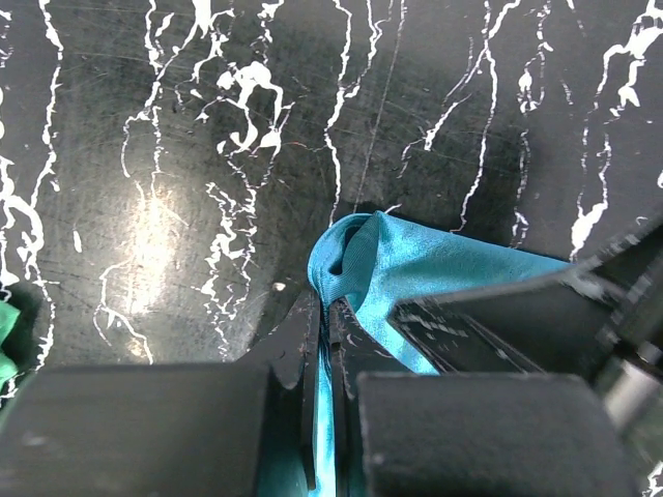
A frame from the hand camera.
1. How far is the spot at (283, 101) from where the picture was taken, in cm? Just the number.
19.4
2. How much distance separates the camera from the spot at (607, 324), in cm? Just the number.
13.1
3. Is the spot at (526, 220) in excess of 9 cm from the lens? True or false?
true
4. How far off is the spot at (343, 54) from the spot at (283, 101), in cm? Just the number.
3.7
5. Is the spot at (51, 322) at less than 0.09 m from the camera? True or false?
false
